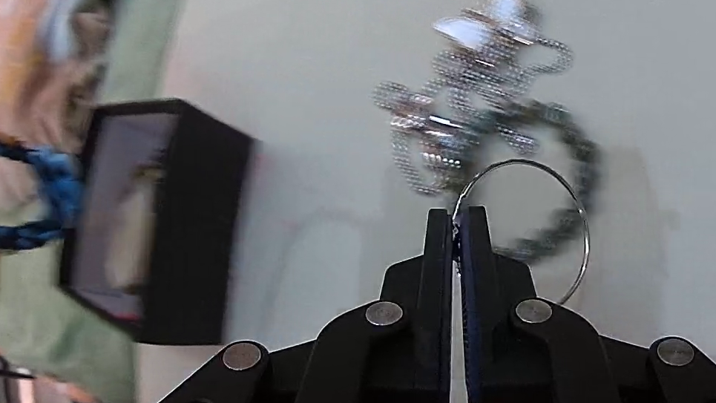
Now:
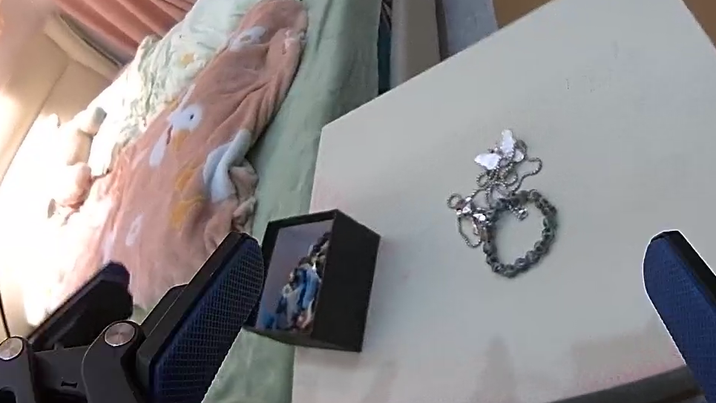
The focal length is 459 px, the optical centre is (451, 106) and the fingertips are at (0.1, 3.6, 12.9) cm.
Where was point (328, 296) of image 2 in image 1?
[162, 252]
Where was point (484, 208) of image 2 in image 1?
[451, 121]
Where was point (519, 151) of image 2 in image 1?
[526, 23]
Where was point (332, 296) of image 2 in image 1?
[169, 251]
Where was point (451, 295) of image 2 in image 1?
[375, 279]
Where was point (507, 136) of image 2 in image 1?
out of view
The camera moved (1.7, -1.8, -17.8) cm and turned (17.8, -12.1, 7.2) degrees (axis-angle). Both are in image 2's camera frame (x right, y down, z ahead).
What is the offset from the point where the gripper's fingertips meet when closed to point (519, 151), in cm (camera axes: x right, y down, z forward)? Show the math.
Same point in image 1: (526, 23)
Lens distortion: small
Without the rotation = (526, 23) rotated by (-17.8, 12.1, -7.2) degrees = (627, 151)
Parallax in x = 627 − 519 = 108 px
Pixels from centre = 627 − 451 = 176 px
Depth = (focal length × move right − pixels from centre × move ahead) / parallax = (459 × 1.7 − 176 × (-17.8)) / 108 = (780.3 − (-3132.8)) / 108 = 3913.1 / 108 = 36.2 cm
Right of the camera = (x − centre x) × depth / focal length = (519 − 451) × 36.2 / 459 = 5.4 cm
Down from the camera = (y − centre y) × depth / focal length = (151 − 106) × 36.2 / 459 = 3.5 cm
Offset = (right, down, depth) − fingertips = (5.4, 3.5, 36.2) − (0.1, 3.6, 12.9) = (5.3, -0.1, 23.3) cm
Would closing now pinch that exact spot? no
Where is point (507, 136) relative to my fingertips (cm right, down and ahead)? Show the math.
Same point in image 1: out of view, so can't triangulate
Estimated depth ≈ 37.8 cm
Right of the camera = (x − centre x) × depth / focal length = (507 − 451) × 37.8 / 459 = 4.6 cm
Down from the camera = (y − centre y) × depth / focal length = (136 − 106) × 37.8 / 459 = 2.5 cm
Offset = (right, down, depth) − fingertips = (4.6, 2.5, 37.8) − (0.1, 3.6, 12.9) = (4.5, -1.1, 24.9) cm
Would closing now pinch that exact spot? no
